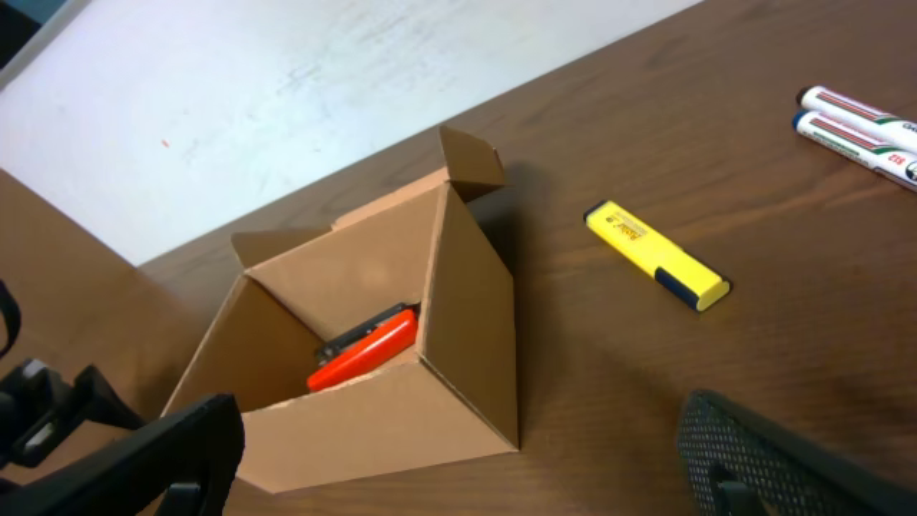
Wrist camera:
- Suppose the yellow marker at (695, 284) gets flicked horizontally so it leaves the picture as soon as possible. Does it go right or left?
a. left
b. right
- b
- To move the red marker at (390, 338) onto the spot of the yellow marker at (695, 284) by the shortest path, which way does it go in the image, right or left?
a. right
b. left
- a
